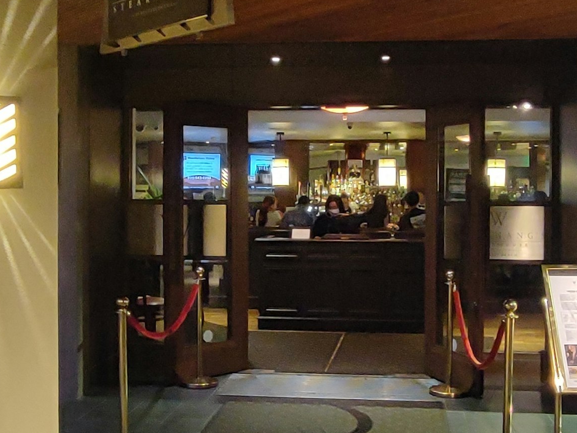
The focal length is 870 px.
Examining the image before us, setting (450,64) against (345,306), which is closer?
(450,64)

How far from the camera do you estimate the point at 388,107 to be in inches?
262

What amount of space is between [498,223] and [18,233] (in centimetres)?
413

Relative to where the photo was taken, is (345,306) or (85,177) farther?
(345,306)

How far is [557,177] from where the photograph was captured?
6417 millimetres

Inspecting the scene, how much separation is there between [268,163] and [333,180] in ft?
4.90

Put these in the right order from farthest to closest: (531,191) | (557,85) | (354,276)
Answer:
(531,191) → (354,276) → (557,85)

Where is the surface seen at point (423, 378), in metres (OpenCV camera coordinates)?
(1.06, 1.29, 7.02)

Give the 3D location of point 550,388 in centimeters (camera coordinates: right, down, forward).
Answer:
(178, 117, 605)

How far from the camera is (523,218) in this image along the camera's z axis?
6.45 m

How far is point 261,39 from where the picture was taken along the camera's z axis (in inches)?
241

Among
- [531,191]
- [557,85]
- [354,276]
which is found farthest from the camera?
[531,191]

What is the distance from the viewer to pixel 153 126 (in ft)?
22.9

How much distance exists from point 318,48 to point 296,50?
17cm

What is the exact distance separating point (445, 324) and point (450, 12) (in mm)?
2596

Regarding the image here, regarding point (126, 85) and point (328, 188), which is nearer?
point (126, 85)

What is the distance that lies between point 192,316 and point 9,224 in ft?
12.0

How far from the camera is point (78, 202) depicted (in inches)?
249

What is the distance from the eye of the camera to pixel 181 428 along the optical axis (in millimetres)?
5579

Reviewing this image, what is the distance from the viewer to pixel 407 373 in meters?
7.18

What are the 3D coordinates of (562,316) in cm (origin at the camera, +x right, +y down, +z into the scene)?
(154, 56, 502)

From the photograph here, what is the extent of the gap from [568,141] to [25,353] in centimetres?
436

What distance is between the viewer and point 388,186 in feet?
48.9
